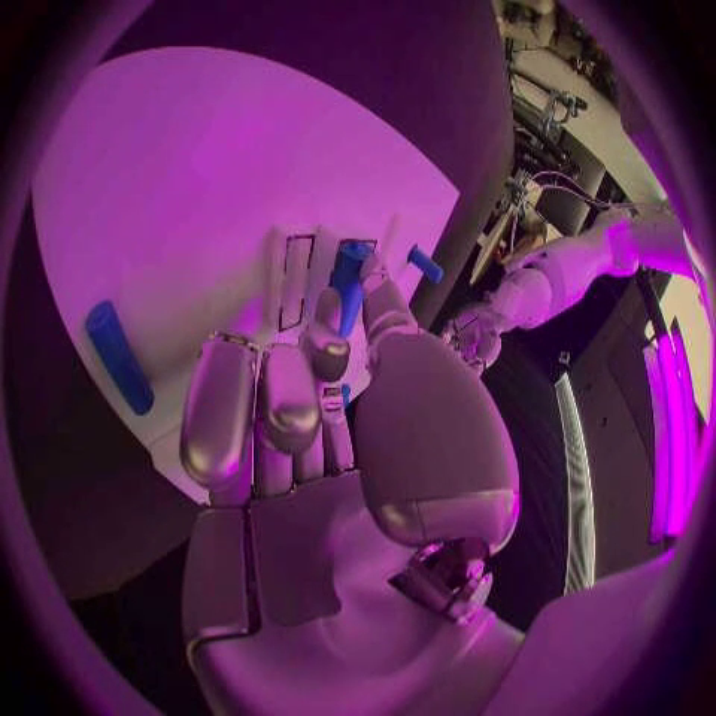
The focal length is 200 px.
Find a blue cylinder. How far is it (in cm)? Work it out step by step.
Pixel: (433, 272)
Edge pixels: (411, 251), (440, 279)
Span in the image = sqrt((440 - 411)^2 + (279 - 251)^2) = 40 px
True span: about 4.2 cm
Distance = focal length * true span / span in the image = 200 * 4.2 / 40 = 21.0 cm
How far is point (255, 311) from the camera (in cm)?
12.0
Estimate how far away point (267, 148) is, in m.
0.069
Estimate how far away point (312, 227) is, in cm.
11.5
